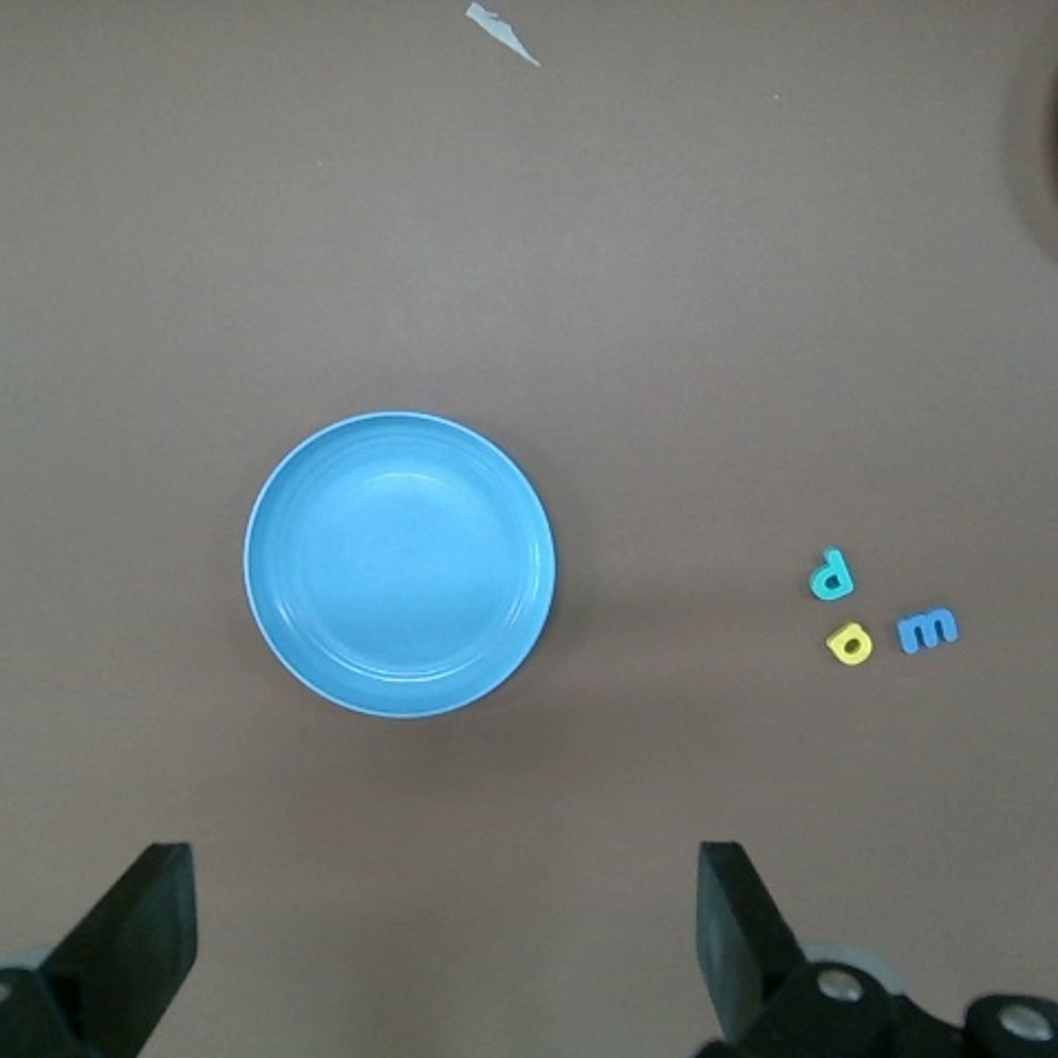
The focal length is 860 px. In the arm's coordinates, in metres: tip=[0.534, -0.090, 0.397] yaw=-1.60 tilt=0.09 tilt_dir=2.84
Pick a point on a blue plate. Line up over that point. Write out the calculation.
Blue plate: pixel (400, 545)
Where the gripper would land: (501, 528)
Error right in the image ≈ -0.067 m
Error up in the image ≈ -0.011 m
Image right, in the arm's axes = (cos(yaw), sin(yaw)) = (cos(-1.60), sin(-1.60)) = (-0.029, -1.000)
Image up, in the arm's axes = (-sin(yaw), cos(yaw)) = (1.000, -0.029)
Move = error right × image right + error up × image up = -0.067 × (-0.029, -1.000) + (-0.011) × (1.000, -0.029) = (-0.009, 0.067) m
New position = tip + move = (0.534, -0.090) + (-0.009, 0.067) = (0.525, -0.023) m
Length of the move = √((-0.009)² + 0.067²) = 0.068 m
Lined up already (within 0.02 m)? 0.068 ≥ 0.02, so no
